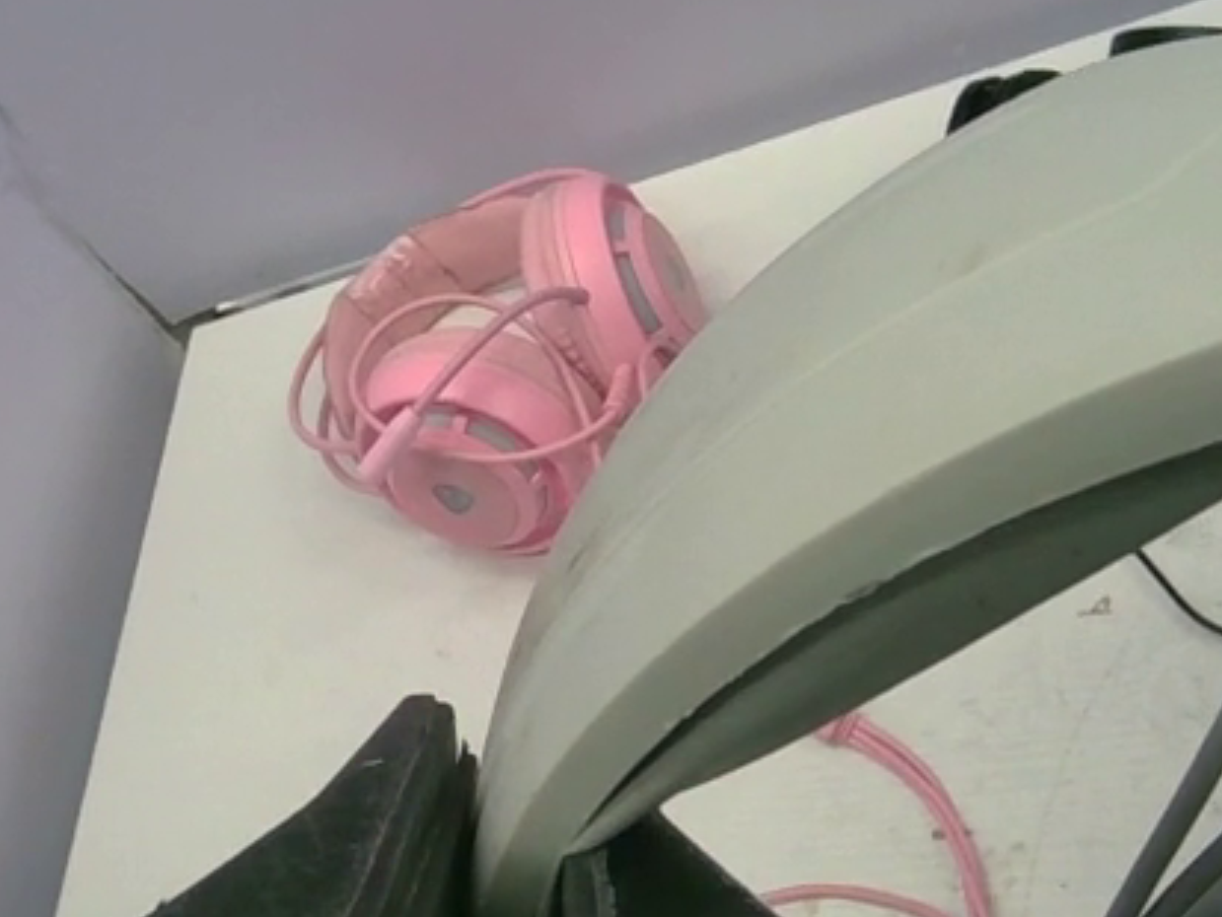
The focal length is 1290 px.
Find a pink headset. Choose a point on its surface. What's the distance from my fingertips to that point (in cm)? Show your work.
Where the fingertips would meet: at (510, 729), depth ≈ 14.9 cm
Pink headset: at (480, 406), depth ≈ 47.4 cm
Forward = object depth - fingertip depth = 47.4 - 14.9 = 32.5 cm
Right of the fingertips ≈ -2.2 cm
Down from the fingertips ≈ -8.2 cm
Straight-line distance = √(forward² + right² + down²) = √(32.5² + (-2.2)² + (-8.2)²) = 33.6 cm
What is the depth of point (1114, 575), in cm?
43.3
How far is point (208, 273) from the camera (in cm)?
73.2
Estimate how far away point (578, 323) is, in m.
0.481
